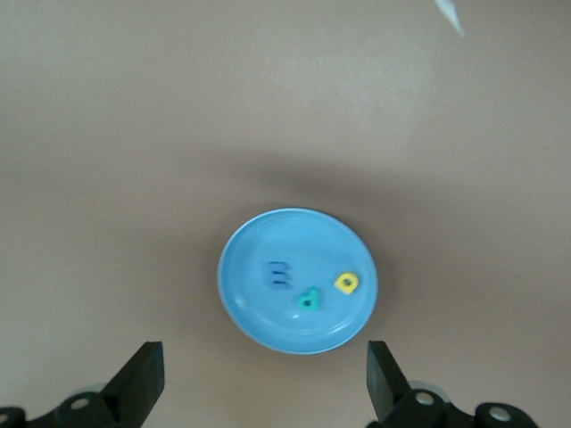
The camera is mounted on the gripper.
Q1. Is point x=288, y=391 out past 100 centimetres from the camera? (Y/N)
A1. N

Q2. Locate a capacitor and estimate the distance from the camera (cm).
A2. not visible

